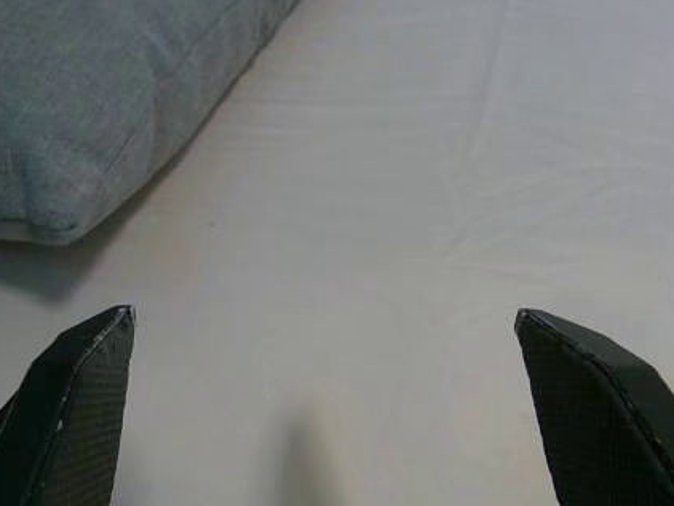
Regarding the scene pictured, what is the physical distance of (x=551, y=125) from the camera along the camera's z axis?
1.097 feet

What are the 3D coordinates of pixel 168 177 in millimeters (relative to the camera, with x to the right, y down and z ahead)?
(-82, -36, 304)

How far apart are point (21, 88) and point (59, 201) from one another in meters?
0.049

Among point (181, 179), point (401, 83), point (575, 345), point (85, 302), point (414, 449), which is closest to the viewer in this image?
point (575, 345)

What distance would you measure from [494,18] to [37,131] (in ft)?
1.031

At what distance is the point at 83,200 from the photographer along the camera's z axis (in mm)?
207

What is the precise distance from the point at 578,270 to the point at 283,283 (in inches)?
4.61

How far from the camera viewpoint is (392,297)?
255 mm

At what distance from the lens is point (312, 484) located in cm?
20.7

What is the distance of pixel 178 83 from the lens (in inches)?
10.44

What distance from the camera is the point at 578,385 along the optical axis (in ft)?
0.301

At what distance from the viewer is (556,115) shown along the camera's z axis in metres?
0.340

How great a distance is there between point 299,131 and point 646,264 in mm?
171

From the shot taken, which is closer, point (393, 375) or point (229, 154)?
point (393, 375)

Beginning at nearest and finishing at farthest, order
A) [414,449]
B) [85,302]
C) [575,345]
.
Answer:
[575,345] < [414,449] < [85,302]

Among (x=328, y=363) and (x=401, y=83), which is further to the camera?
(x=401, y=83)

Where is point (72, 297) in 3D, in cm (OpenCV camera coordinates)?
(-10.9, 1.9, 25.5)

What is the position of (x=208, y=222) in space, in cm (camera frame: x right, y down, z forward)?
(-5.8, -1.4, 28.4)

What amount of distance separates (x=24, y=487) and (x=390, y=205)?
239mm

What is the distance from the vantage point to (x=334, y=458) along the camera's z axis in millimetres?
212

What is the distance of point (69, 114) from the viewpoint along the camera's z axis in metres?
0.212

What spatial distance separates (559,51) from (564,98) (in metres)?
0.051

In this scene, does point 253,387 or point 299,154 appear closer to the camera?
point 253,387
